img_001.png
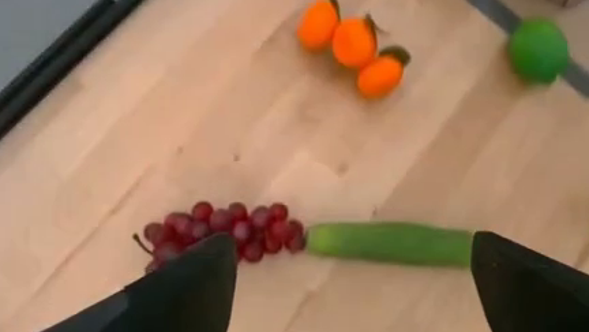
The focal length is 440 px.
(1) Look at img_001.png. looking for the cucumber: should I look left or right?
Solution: Right
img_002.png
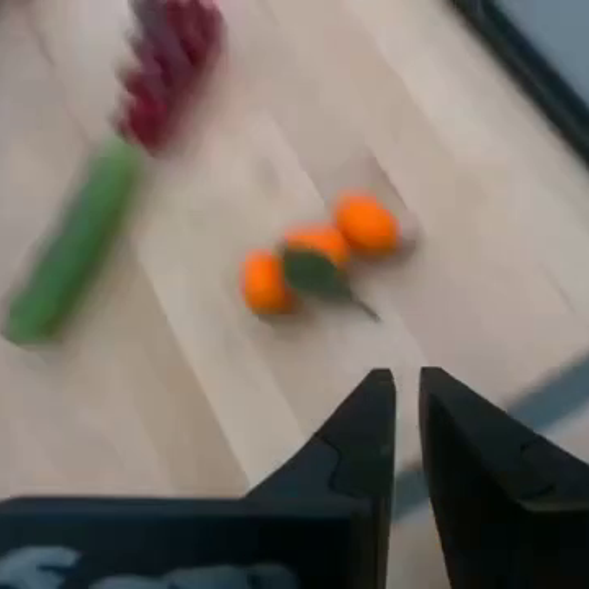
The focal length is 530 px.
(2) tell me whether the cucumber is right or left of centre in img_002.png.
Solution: Left
